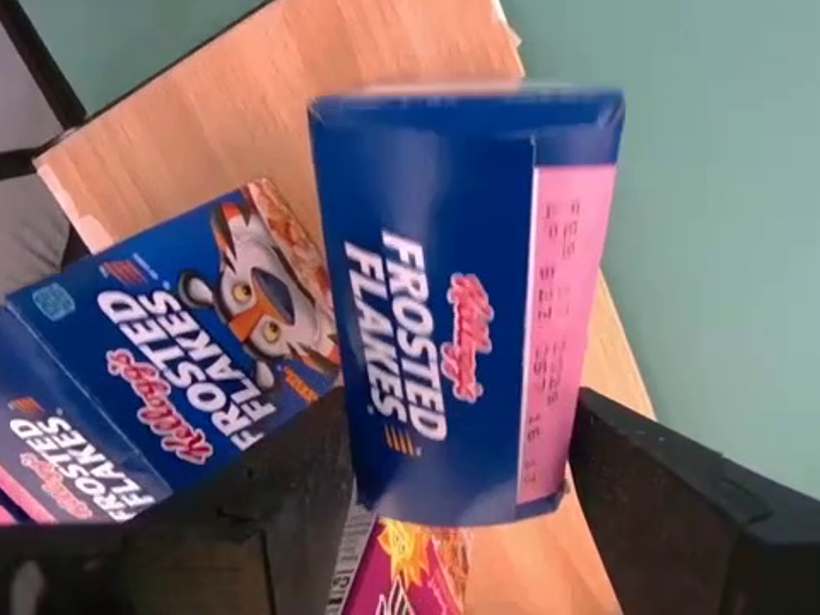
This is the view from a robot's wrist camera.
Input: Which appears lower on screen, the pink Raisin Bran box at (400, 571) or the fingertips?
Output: The pink Raisin Bran box at (400, 571) is lower in the shot.
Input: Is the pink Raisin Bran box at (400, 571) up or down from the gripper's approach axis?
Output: Shift down.
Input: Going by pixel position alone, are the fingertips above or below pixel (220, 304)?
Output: In the photo, the fingertips are below pixel (220, 304).
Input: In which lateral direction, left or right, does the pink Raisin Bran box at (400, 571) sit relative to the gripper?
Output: Left for the pink Raisin Bran box at (400, 571).
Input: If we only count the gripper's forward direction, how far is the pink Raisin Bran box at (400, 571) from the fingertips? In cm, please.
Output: 4.8 centimetres from the fingertips.
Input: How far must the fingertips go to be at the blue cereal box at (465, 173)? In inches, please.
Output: roughly 2.3 inches
